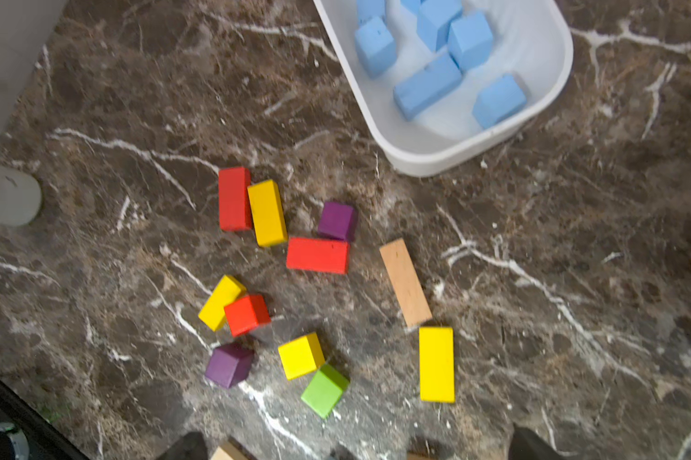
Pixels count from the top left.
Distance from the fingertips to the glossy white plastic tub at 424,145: 27.8 cm.
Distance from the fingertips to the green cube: 19.0 cm.
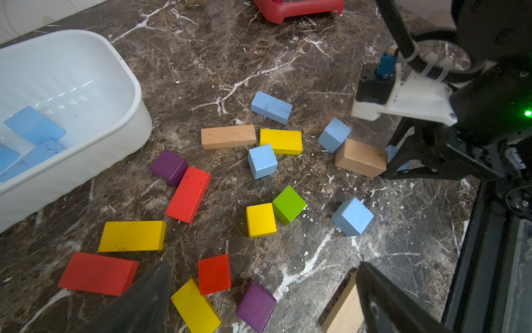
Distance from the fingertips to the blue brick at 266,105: 23.3 cm.
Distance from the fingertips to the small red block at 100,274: 19.1 cm.
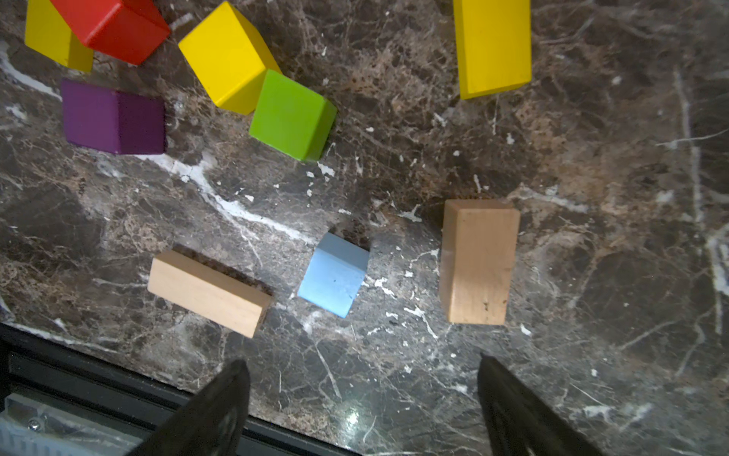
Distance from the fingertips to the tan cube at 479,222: 8.3 cm.
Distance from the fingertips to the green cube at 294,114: 10.7 cm.
